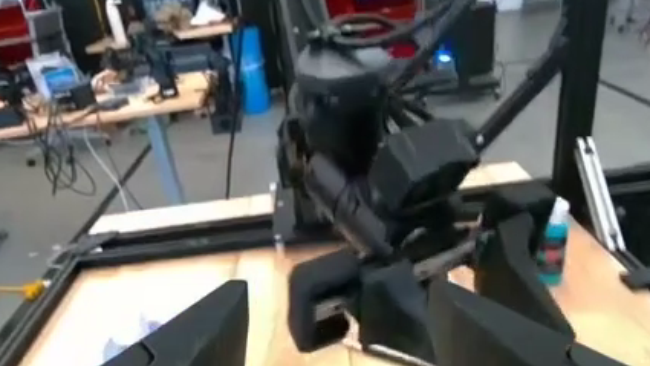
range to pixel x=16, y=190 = 3.45 metres
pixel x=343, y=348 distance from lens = 0.52 metres
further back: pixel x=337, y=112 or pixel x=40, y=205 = pixel x=40, y=205
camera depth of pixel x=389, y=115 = 0.33 metres
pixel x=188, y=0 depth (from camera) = 4.36 metres
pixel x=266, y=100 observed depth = 4.31 metres
